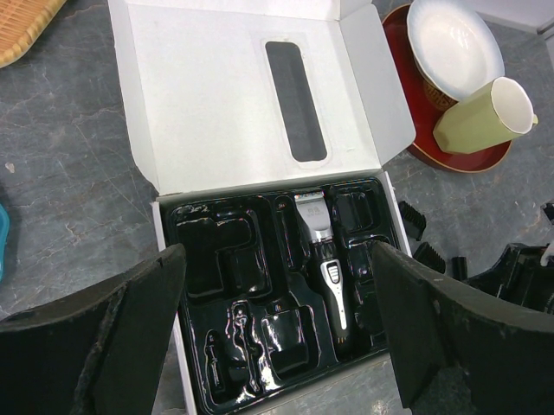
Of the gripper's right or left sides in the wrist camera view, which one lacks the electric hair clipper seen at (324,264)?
left
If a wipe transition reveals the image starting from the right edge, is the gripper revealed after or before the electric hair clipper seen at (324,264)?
after
